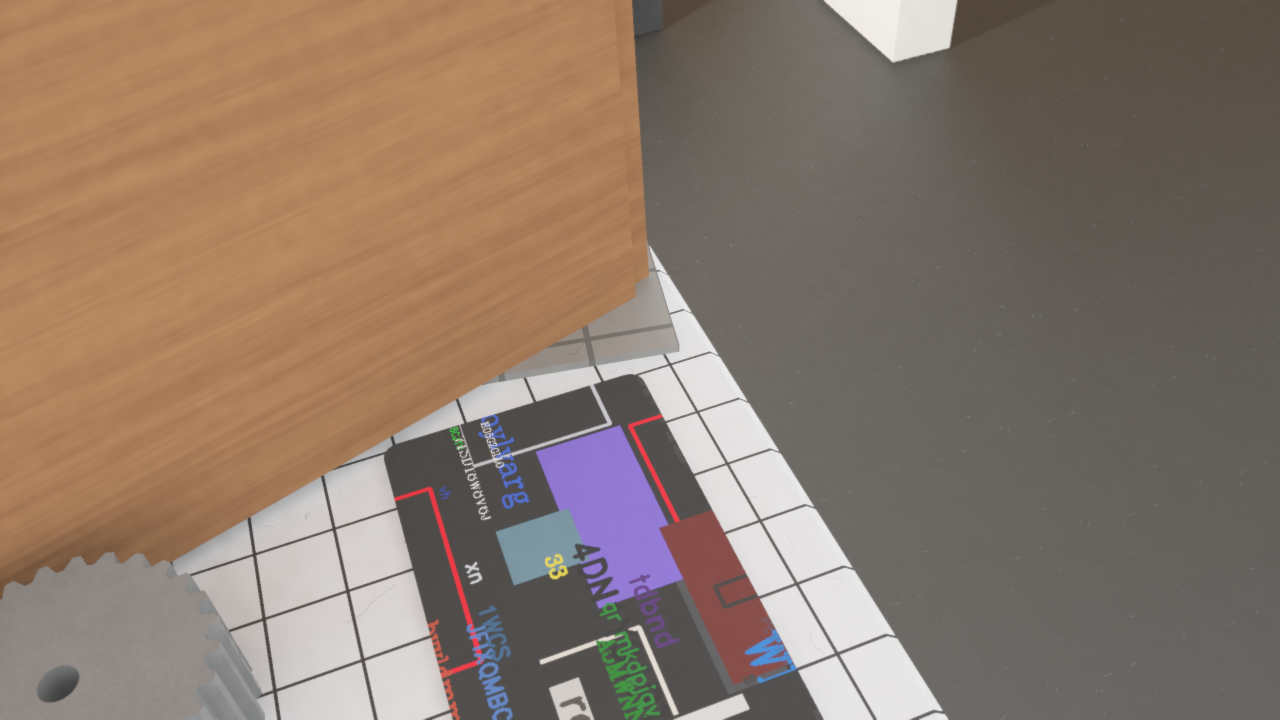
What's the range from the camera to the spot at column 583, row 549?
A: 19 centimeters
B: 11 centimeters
A
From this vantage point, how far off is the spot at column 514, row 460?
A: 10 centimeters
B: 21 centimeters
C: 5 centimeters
B
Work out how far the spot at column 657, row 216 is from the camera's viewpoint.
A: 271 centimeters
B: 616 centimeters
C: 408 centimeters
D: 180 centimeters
D
